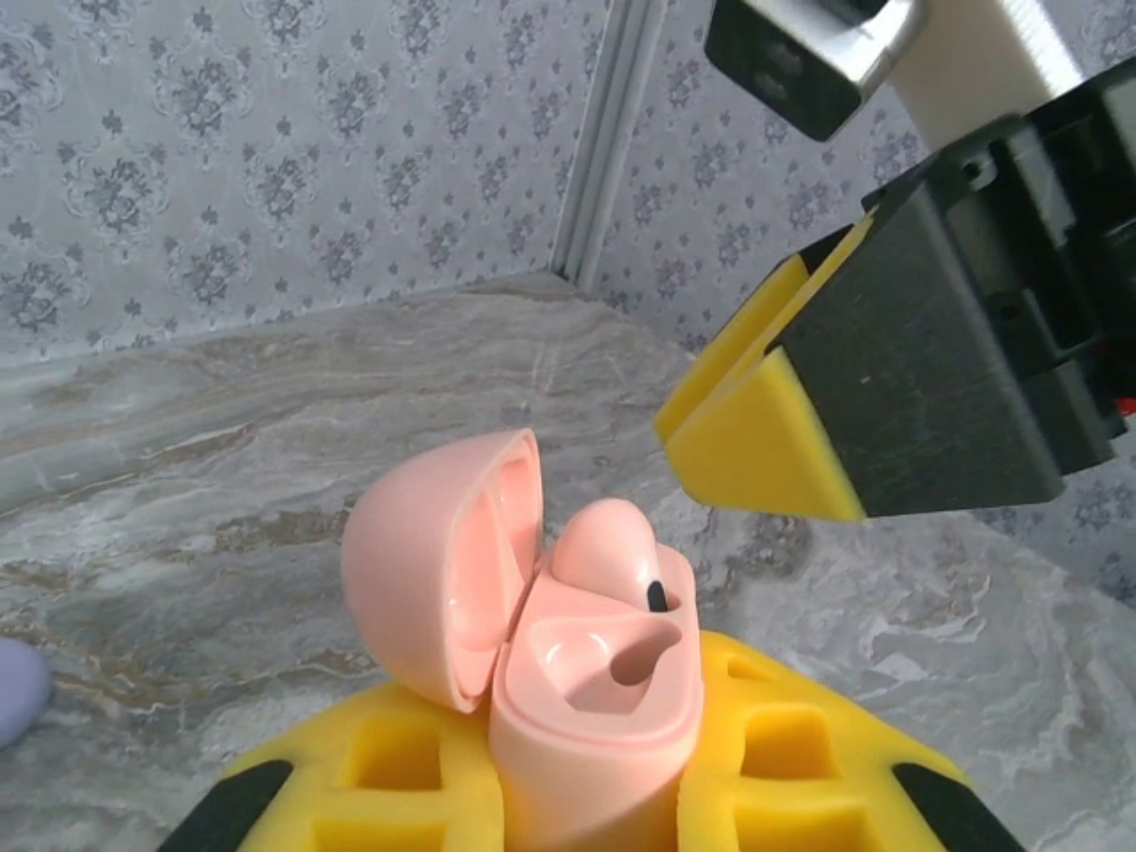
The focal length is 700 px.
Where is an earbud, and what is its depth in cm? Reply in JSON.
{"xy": [606, 554], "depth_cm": 8.3}
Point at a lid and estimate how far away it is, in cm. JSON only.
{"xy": [444, 533], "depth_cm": 6.6}
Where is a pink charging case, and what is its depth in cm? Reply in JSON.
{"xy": [458, 604], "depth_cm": 7.0}
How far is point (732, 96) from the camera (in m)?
0.687
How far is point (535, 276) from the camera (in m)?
0.785
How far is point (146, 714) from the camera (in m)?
0.285
